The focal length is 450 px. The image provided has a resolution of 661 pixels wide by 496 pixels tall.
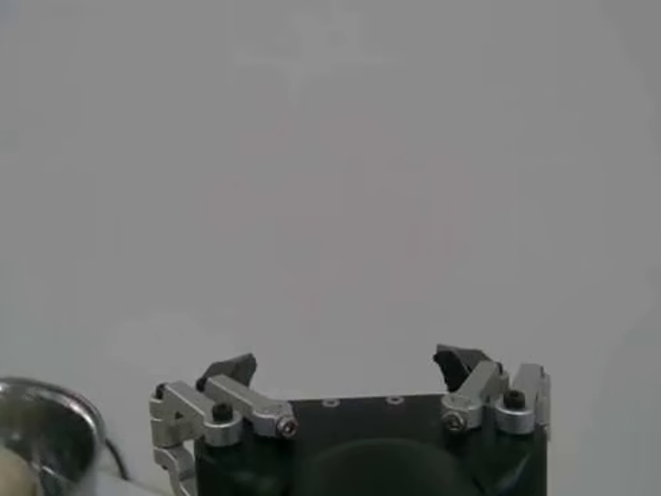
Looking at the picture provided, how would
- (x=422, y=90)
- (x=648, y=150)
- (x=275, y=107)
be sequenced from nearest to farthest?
(x=648, y=150) < (x=422, y=90) < (x=275, y=107)

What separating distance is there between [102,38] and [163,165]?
0.629 ft

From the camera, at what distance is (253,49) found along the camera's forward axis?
50.1cm

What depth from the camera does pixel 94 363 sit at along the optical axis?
0.616m

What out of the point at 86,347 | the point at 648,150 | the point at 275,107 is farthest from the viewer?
the point at 86,347

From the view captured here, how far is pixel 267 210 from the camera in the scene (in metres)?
0.505

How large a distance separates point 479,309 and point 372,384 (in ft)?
0.464

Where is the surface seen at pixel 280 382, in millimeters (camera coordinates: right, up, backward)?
(-58, -157, -516)

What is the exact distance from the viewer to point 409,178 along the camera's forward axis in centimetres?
44.7

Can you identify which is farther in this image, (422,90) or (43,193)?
(43,193)

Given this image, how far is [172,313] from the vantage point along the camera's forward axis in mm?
565

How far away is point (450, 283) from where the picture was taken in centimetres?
44.0

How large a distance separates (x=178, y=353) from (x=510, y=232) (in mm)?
422

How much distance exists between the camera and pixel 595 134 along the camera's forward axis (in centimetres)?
39.0

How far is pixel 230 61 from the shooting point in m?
0.511

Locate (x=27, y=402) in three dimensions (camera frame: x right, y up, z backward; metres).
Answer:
(-0.262, -0.133, -0.374)

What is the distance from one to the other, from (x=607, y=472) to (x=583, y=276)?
184 millimetres

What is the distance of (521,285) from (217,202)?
0.344m

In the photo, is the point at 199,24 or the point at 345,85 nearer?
the point at 345,85

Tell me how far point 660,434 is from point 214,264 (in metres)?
0.478

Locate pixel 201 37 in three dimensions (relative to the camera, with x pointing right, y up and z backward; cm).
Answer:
(-15.3, 24.8, -52.3)

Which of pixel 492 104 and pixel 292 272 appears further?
pixel 292 272

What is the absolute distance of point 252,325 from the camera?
1.722 ft
